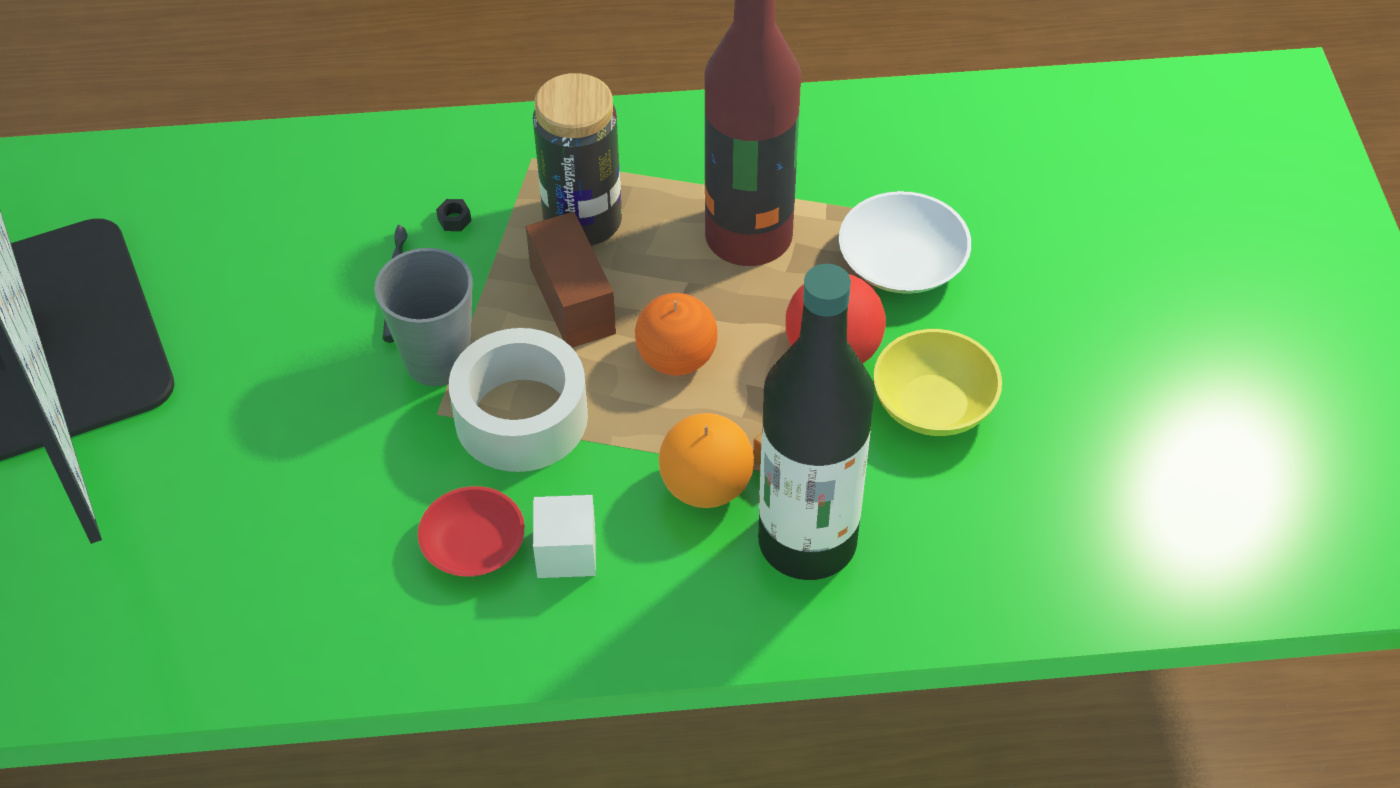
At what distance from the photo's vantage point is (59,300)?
62.43 inches

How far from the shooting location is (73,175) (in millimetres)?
1686

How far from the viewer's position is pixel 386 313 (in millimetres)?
1468

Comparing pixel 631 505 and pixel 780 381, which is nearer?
pixel 780 381

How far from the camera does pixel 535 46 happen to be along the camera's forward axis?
2858mm

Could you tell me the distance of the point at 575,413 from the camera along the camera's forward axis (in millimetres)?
1475

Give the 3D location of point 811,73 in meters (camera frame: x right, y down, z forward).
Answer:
(0.165, -0.475, 2.820)

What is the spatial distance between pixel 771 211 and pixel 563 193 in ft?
0.567

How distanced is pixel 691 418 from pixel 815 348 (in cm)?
22.2

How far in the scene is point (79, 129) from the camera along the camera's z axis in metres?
2.756

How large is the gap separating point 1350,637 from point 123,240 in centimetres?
104.6

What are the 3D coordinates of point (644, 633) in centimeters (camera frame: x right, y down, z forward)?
(-4.1, 17.7, 140.3)

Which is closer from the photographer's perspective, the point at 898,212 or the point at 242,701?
the point at 242,701

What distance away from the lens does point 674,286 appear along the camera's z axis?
1.605 meters

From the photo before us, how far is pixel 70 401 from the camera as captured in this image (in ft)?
4.994

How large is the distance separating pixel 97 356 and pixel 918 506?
2.214 ft

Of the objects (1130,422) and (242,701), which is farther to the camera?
(1130,422)
